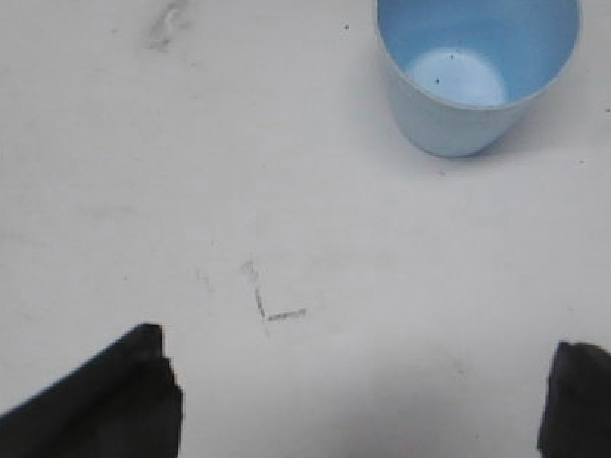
EE-frame vertical error the cup = Up 51 millimeters.
the cup offset from the jaw tips along pointing direction = 224 millimeters.
the cup horizontal side vs hand = Right.
